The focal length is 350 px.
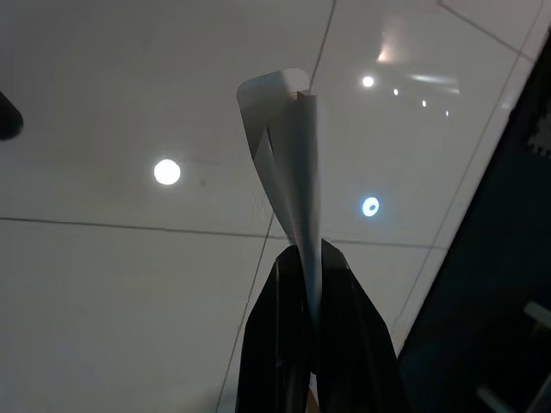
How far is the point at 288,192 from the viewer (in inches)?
3.46

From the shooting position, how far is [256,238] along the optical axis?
777 mm

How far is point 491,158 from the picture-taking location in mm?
1001

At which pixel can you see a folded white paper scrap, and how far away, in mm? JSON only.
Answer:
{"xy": [288, 155], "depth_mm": 88}

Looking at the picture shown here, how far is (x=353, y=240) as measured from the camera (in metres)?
0.877

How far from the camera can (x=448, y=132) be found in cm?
88.5

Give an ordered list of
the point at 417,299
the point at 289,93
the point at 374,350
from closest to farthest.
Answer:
the point at 374,350
the point at 289,93
the point at 417,299

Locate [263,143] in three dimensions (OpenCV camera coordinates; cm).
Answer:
(-0.3, -1.9, 10.8)

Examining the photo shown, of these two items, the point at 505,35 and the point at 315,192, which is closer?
the point at 315,192

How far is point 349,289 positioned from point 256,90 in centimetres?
7.5

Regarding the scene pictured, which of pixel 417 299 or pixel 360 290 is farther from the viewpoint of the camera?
pixel 417 299

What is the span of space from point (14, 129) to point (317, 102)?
1.903 ft

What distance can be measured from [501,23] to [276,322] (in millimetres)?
1038

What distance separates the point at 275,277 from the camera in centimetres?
7.9

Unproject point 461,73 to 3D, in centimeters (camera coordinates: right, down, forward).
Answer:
(45.3, -31.5, 84.1)

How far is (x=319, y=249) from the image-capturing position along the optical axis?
3.26 inches

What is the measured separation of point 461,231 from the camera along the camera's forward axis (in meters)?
1.070

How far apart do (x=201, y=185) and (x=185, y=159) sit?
61 millimetres
